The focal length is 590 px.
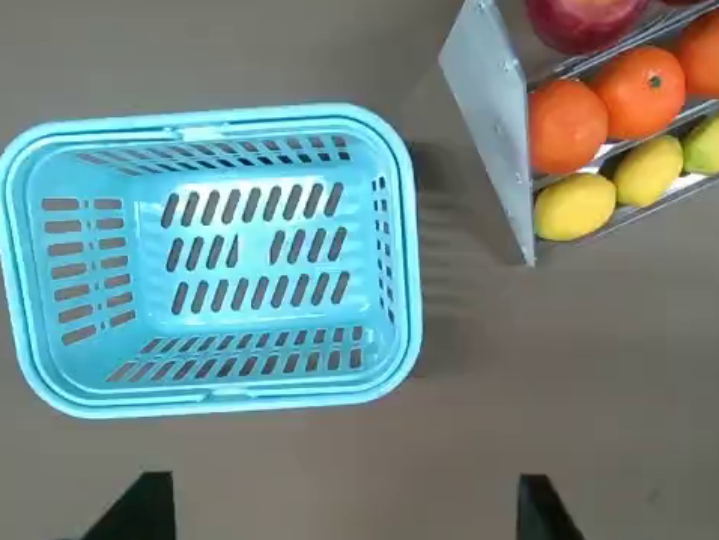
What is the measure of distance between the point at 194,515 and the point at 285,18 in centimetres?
55.3

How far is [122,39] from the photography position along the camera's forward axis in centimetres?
61.0

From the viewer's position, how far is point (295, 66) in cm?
60.9

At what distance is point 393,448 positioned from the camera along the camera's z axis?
0.65 meters

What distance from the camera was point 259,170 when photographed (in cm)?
61.9

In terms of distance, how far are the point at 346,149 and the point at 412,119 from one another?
0.12 metres

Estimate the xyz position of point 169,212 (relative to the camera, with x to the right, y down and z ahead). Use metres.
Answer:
(-0.202, -0.060, 0.630)

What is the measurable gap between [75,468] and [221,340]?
0.24 m

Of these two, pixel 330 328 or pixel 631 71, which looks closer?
pixel 631 71

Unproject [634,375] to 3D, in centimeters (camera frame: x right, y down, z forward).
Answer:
(30.8, 11.8, 63.8)

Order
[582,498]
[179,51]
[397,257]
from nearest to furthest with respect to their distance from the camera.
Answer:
[397,257] < [179,51] < [582,498]

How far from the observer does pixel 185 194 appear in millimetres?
627

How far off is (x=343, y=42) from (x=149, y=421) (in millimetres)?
461

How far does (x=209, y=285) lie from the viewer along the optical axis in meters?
0.64

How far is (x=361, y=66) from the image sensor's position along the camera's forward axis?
608mm

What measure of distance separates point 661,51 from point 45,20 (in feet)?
1.92

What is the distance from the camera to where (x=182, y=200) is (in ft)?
2.06

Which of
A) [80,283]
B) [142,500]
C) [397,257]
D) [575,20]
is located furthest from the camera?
[80,283]

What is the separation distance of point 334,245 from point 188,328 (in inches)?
7.18

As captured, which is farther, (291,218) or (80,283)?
(291,218)

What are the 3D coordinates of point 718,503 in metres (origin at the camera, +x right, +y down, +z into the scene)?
(0.420, 0.273, 0.653)

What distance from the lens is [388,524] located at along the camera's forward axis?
0.66 metres

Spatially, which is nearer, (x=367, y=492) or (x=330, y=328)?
(x=330, y=328)
